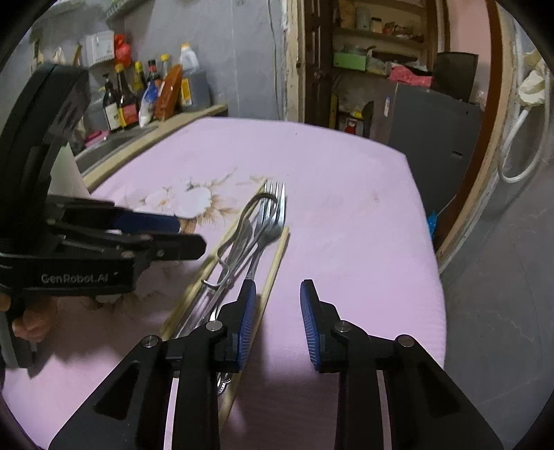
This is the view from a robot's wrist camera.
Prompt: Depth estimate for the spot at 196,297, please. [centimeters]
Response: 14.0

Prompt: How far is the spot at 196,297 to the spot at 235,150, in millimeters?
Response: 235

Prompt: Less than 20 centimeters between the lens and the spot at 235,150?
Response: no

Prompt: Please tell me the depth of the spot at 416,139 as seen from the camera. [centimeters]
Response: 75.6

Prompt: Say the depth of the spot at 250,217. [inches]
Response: 7.7

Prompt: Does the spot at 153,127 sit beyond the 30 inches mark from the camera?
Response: no

